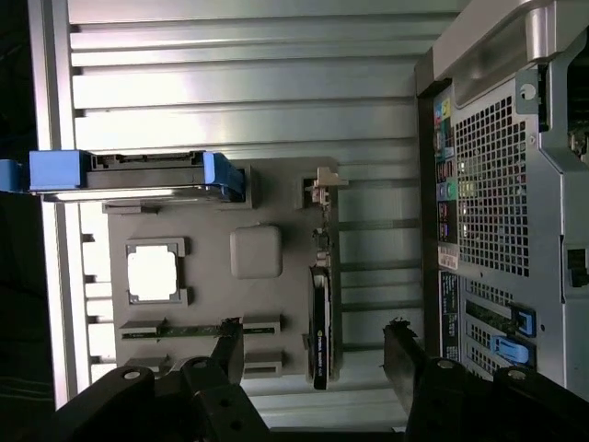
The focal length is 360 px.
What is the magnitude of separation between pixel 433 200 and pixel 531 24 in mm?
166

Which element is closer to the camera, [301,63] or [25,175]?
[25,175]

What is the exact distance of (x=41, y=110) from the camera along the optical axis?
1.129 feet

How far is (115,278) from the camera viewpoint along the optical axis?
1.119ft

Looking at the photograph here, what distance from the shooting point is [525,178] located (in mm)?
209

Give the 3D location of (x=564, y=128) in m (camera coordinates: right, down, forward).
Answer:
(0.150, -0.054, 0.198)

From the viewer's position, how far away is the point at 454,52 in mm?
259

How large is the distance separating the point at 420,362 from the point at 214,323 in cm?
26.4

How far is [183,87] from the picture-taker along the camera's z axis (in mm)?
346

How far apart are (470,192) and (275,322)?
194mm

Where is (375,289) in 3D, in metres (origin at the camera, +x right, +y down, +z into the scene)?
(0.079, 0.062, 0.354)

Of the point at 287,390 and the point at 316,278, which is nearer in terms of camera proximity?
the point at 316,278

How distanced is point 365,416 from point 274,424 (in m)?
0.091

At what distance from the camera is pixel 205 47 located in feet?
1.131

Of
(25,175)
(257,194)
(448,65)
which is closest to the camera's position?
(25,175)

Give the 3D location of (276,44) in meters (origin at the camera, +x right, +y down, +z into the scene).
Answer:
(-0.016, -0.173, 0.345)

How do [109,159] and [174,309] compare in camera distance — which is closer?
[109,159]

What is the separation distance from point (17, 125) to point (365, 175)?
134.7 cm

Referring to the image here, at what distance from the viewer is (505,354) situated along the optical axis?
0.737ft

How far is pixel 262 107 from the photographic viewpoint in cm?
34.7

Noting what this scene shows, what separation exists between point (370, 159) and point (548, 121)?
0.540ft

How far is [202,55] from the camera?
345 mm

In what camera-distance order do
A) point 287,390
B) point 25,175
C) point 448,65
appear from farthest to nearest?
point 287,390 → point 448,65 → point 25,175
